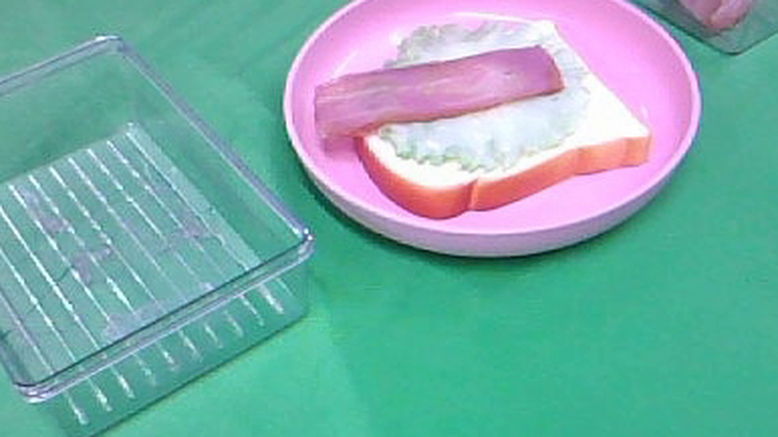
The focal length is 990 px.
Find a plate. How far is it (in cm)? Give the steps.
Position in the image: (629, 51)
Edges: (285, 112), (698, 112)
Size in pixels = 698 - 285 = 413 px
Physical size: about 20.8 cm
Distance = focal length * physical size / size in pixels = 990 * 20.8 / 413 = 49.9 cm
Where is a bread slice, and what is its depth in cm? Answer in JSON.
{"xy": [607, 137], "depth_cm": 49.5}
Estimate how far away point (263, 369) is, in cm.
44.4
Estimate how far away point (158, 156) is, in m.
0.533
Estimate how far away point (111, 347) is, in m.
0.391
